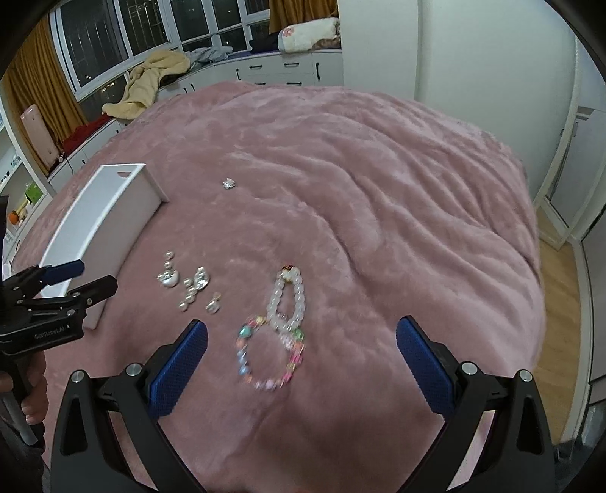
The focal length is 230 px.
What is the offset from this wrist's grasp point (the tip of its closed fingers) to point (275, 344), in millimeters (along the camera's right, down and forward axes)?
(-28, 56, 88)

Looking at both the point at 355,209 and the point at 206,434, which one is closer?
the point at 206,434

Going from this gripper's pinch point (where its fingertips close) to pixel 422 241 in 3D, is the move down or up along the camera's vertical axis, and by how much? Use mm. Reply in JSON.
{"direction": "up", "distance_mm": 49}

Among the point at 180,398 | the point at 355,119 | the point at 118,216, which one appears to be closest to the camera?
the point at 180,398

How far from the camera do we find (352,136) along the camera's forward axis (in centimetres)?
38.8

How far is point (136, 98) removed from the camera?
1160mm

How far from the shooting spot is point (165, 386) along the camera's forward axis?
64mm

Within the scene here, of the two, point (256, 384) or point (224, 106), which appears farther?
point (224, 106)

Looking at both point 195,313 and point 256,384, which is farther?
point 195,313

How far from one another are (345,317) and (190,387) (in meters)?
0.18

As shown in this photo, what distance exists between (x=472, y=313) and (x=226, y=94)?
2.989 feet

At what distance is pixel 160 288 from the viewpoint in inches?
10.96

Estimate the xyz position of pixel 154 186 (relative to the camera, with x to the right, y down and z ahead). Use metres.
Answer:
(-0.269, -0.117, 0.348)

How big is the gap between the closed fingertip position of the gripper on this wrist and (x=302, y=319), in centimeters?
10.1

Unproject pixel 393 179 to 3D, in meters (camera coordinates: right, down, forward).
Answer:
(0.132, -0.104, 0.311)

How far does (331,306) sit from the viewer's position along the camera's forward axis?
22.9cm

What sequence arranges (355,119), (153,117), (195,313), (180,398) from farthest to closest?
(153,117) > (355,119) > (195,313) > (180,398)

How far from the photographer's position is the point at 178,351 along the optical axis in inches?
3.15

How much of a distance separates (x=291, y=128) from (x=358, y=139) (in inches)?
6.37

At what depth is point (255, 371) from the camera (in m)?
0.20

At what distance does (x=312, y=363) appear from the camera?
0.19 metres

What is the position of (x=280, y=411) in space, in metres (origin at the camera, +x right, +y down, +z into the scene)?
(-0.021, 0.143, 0.173)

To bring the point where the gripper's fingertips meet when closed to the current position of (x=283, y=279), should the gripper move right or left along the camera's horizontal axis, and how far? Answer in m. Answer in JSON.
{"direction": "left", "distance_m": 0.023}

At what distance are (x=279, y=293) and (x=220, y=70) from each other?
228.3cm

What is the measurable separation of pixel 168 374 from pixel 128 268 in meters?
0.34

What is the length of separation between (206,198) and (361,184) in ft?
0.83

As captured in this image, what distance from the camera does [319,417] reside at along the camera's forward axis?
15.4 cm
